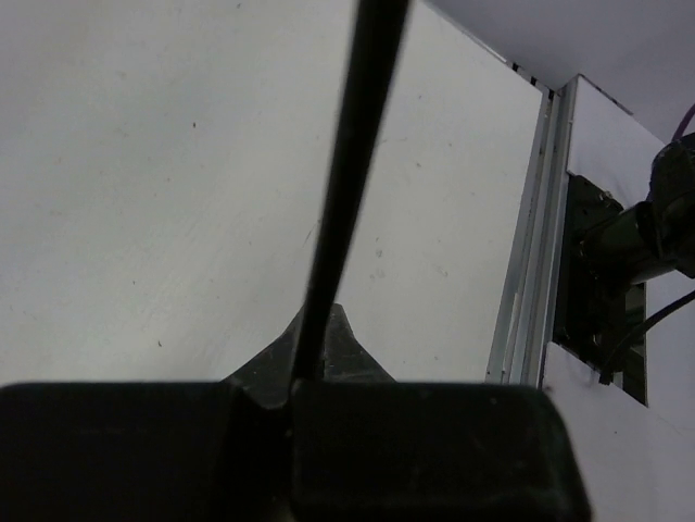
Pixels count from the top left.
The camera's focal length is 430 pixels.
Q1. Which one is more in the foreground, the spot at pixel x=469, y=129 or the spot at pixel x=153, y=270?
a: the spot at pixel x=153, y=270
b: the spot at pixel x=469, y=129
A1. a: the spot at pixel x=153, y=270

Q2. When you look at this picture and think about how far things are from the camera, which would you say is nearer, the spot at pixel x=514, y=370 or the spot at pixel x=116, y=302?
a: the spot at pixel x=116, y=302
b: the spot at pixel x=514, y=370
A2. a: the spot at pixel x=116, y=302

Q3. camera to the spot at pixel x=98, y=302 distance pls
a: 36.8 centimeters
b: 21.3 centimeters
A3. b: 21.3 centimeters

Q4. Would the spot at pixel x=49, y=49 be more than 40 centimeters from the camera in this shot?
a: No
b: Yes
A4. a: No

